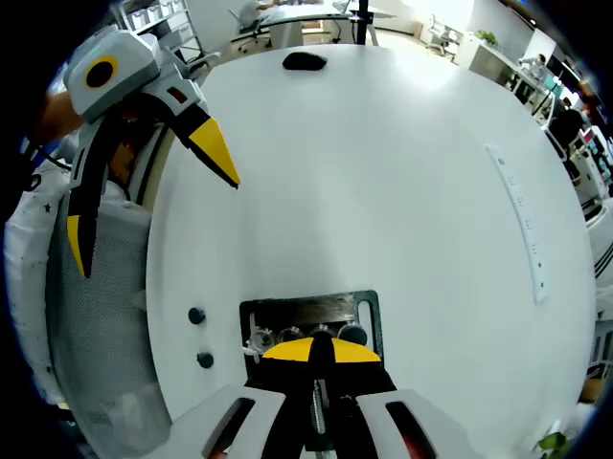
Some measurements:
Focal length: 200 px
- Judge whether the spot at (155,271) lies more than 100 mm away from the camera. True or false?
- True.
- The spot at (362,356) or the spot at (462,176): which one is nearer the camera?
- The spot at (362,356).
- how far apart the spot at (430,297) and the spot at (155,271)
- 339 mm.
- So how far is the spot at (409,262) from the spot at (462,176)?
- 166 mm.
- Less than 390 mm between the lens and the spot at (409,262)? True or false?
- True.
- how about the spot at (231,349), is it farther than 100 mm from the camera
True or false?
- True.
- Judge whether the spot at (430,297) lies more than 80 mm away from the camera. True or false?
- True.
